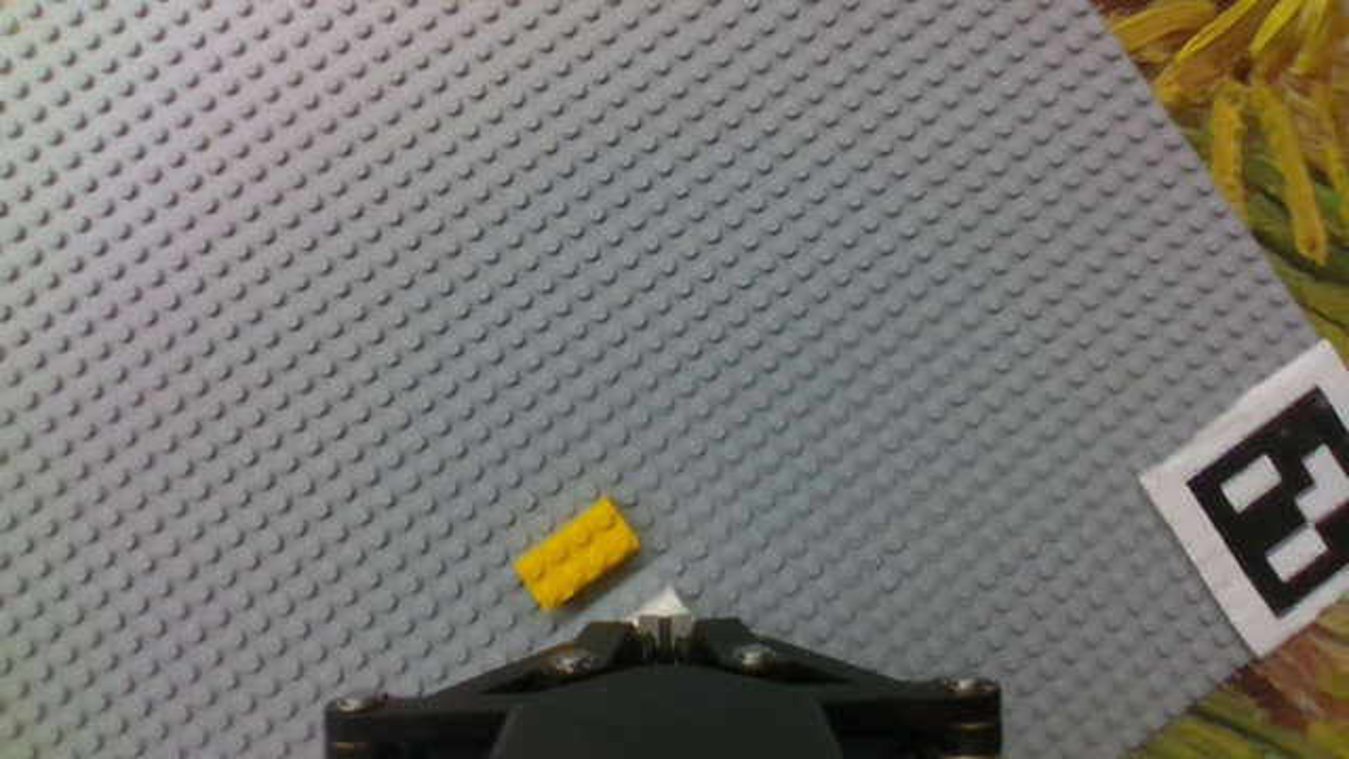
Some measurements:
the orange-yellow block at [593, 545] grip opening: 0.016 m
